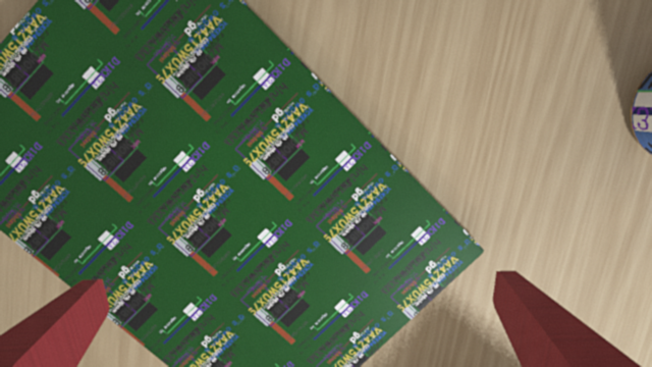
Find the distance between the book and the camera. Measure in inches. Use a full sentence. Answer: The distance between the lens and the book is 8.5 inches.
Using the camera on my hand, how far up or down is pixel (613, 342) from where I point (inches)? Use a full sentence. Answer: In the wrist camera image, the vertical offset of pixel (613, 342) from the gripper's pointing line is 4.3 inches down.
How far ahead of the fingertips, along the gripper's axis, is pixel (132, 144) (inches)? Use a full sentence. Answer: Along the gripper's pointing direction, pixel (132, 144) lies ahead of the fingertips by 3.9 inches.
Would the hand remain short of pixel (295, 206) following a 1.8 inches forward move along its axis? Reply YES or NO. Answer: YES.
